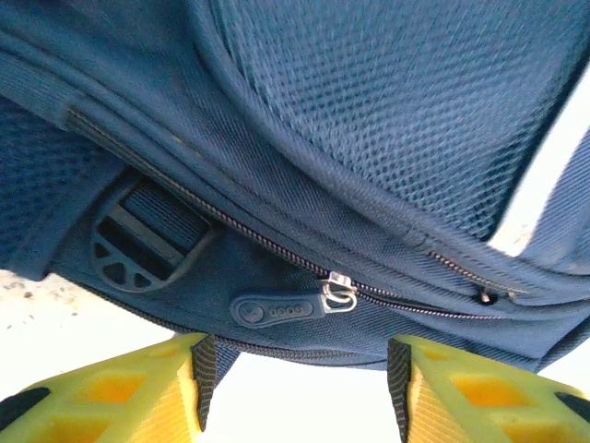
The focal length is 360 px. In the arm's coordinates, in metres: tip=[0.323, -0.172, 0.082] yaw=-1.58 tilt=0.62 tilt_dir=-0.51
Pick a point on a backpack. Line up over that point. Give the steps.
Backpack: at (306, 182)
Spot straight below the gripper: (277, 333)
Gap right in the picture ≈ -0.002 m
Gap up in the picture ≈ 0.042 m
Picture right, in the arm's axes = (cos(yaw), sin(yaw)) = (cos(-1.58), sin(-1.58)) = (-0.009, -1.000)
Picture up, in the arm's axes = (-sin(yaw), cos(yaw)) = (1.000, -0.009)
Move = gap right × picture right + gap up × picture up = -0.002 × (-0.009, -1.000) + 0.042 × (1.000, -0.009) = (0.042, 0.002) m
Goal = tip + move = (0.323, -0.172) + (0.042, 0.002) = (0.365, -0.170) m
Length of the move = √(0.042² + 0.002²) = 0.042 m
Already lined up (within 0.02 m)? 0.042 ≥ 0.02, so no
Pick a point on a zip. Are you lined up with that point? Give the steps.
Zip: at (378, 295)
Spot straight below the gripper: (277, 333)
Gap right in the picture ≈ 0.025 m
Gap up in the picture ≈ 0.013 m
Picture right, in the arm's axes = (cos(yaw), sin(yaw)) = (cos(-1.58), sin(-1.58)) = (-0.009, -1.000)
Picture up, in the arm's axes = (-sin(yaw), cos(yaw)) = (1.000, -0.009)
Move = gap right × picture right + gap up × picture up = 0.025 × (-0.009, -1.000) + 0.013 × (1.000, -0.009) = (0.013, -0.025) m
Goal = tip + move = (0.323, -0.172) + (0.013, -0.025) = (0.336, -0.197) m
Length of the move = √(0.013² + (-0.025)²) = 0.028 m
Lined up (within 0.02 m)? 0.028 ≥ 0.02, so no
